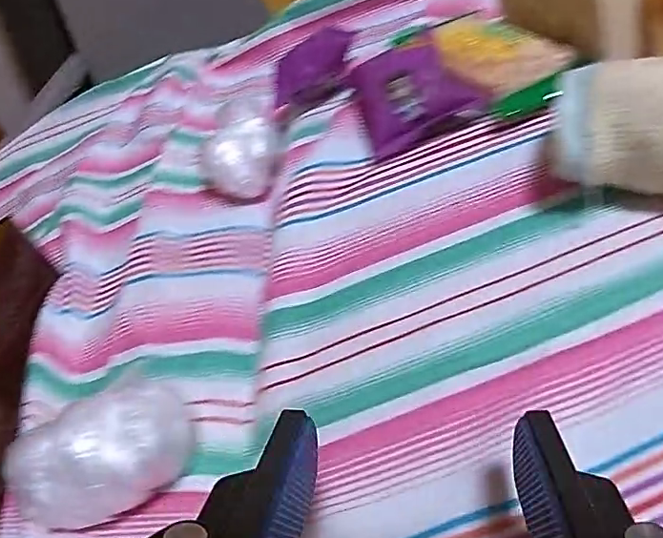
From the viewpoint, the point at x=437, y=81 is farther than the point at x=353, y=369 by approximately 6.6cm.
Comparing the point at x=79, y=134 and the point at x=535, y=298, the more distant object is the point at x=79, y=134.
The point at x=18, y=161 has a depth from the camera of 53.9cm.
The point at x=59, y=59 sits 107.9cm from the camera.
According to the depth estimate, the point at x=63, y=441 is 17.3cm from the camera.
